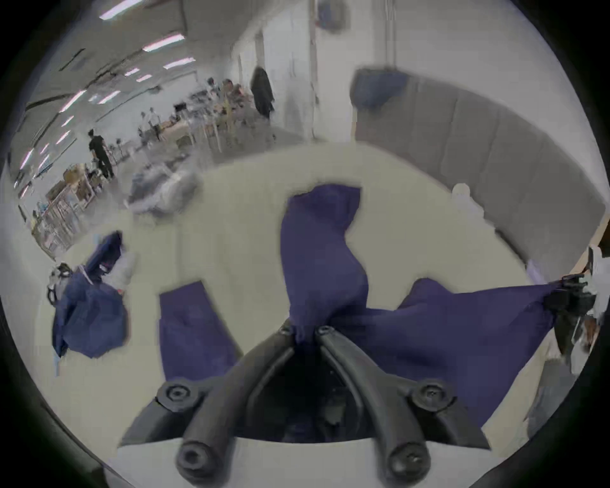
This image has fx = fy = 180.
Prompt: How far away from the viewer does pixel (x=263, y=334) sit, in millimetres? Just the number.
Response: 218

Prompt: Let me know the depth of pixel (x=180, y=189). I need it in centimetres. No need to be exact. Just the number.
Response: 42

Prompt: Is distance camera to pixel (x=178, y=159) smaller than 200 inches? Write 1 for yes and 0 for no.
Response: 1

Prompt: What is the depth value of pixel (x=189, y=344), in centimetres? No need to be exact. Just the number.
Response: 18

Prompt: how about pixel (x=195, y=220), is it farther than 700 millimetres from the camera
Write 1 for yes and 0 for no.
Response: 0

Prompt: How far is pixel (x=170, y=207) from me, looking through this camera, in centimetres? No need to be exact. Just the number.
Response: 41

